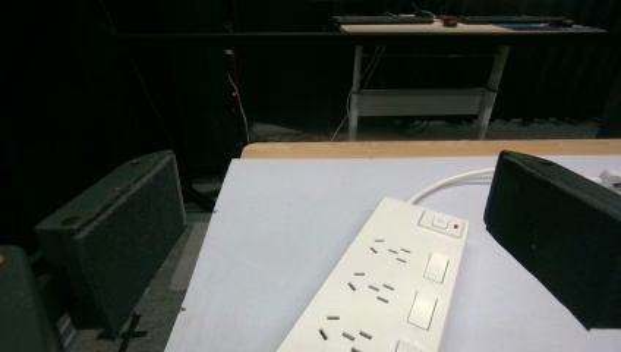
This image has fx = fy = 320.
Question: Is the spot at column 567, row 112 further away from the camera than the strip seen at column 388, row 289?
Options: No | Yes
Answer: Yes

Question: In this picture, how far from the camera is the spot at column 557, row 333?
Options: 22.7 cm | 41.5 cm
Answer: 22.7 cm

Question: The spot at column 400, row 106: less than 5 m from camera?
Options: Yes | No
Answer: Yes

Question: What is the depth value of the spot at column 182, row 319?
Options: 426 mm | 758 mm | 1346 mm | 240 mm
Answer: 240 mm

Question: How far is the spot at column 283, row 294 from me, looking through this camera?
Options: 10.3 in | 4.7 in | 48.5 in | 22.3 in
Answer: 10.3 in

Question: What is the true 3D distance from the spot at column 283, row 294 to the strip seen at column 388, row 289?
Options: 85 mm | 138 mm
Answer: 85 mm

